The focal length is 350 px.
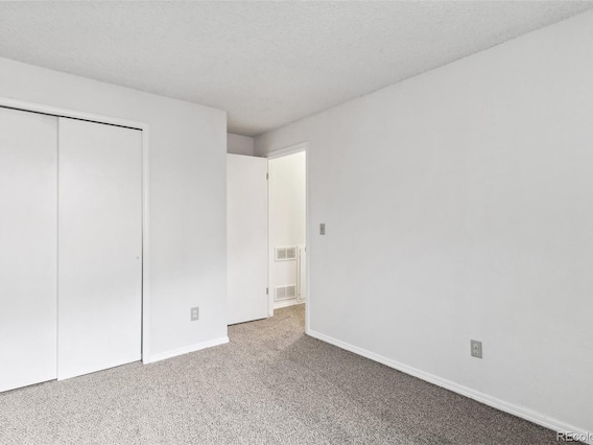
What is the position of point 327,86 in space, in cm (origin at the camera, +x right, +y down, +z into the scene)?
(26, -114, 292)

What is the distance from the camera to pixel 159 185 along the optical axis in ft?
10.1

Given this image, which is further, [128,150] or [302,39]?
[128,150]

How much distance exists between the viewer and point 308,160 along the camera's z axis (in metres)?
3.74

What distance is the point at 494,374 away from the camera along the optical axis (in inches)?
90.7

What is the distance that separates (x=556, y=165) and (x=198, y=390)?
2735 mm

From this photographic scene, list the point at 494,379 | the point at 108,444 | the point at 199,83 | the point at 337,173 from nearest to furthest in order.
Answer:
1. the point at 108,444
2. the point at 494,379
3. the point at 199,83
4. the point at 337,173

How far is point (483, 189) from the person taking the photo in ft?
7.75

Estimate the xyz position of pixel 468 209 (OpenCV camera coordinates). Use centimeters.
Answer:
(119, -9, 244)

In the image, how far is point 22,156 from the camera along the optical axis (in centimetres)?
250

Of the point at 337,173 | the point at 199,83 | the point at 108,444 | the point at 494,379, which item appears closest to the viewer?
the point at 108,444

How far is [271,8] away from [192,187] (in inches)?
73.5

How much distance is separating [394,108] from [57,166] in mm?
2720

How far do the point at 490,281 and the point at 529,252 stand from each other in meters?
0.31

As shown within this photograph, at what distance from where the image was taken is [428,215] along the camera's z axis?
2.68 metres

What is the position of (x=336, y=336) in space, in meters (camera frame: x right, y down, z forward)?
(0.40, 1.13, 3.45)

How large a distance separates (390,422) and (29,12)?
3107 millimetres

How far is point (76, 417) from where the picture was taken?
7.01ft

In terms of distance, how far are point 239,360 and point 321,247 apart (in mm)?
1352

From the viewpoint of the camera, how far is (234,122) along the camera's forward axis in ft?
13.1

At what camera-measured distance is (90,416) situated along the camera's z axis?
7.05 feet

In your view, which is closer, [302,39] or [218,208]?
[302,39]

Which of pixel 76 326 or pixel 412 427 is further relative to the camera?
pixel 76 326
